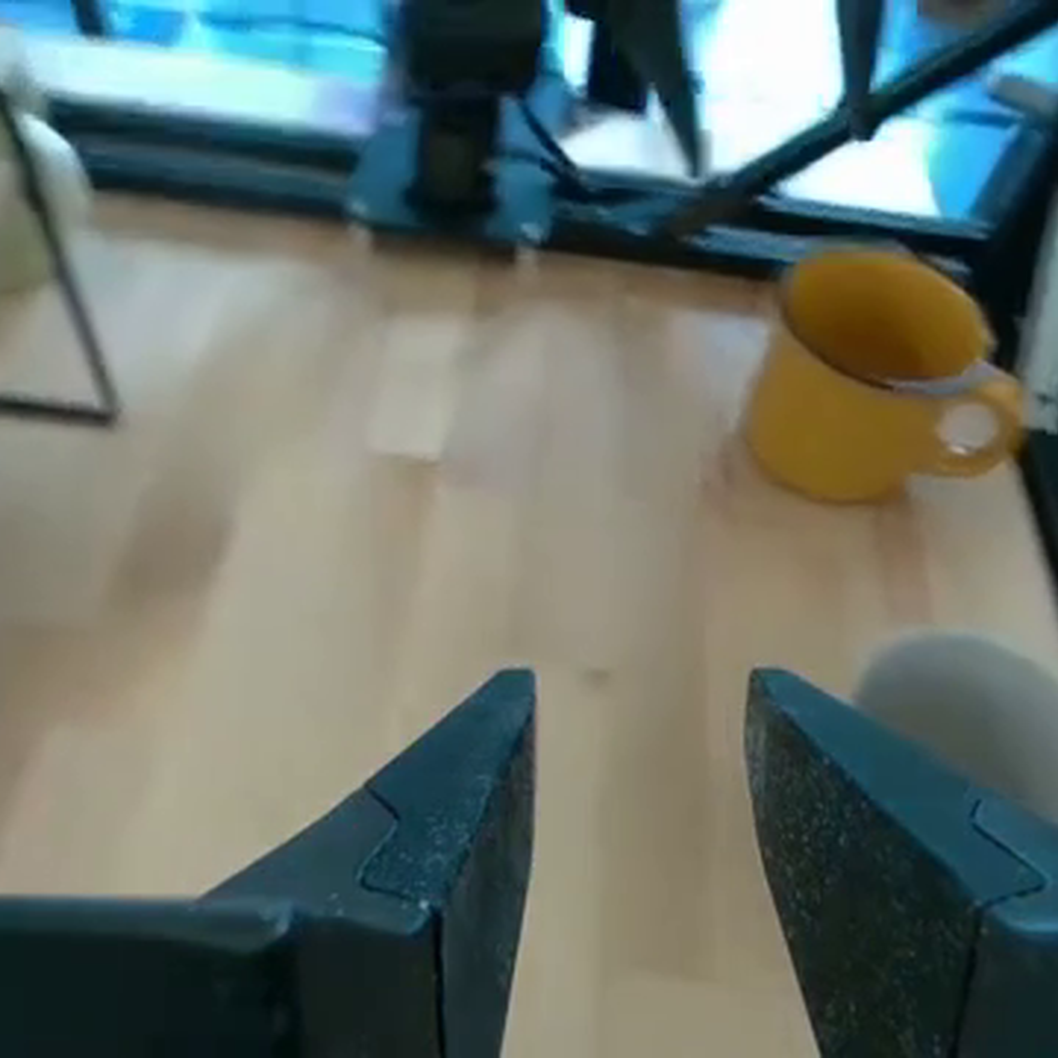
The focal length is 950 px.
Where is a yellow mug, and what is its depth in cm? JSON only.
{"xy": [903, 310], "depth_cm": 50.9}
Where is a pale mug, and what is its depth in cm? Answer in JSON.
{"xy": [956, 692], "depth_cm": 37.5}
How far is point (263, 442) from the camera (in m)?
0.508
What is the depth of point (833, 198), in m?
0.679
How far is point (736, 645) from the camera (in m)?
0.463
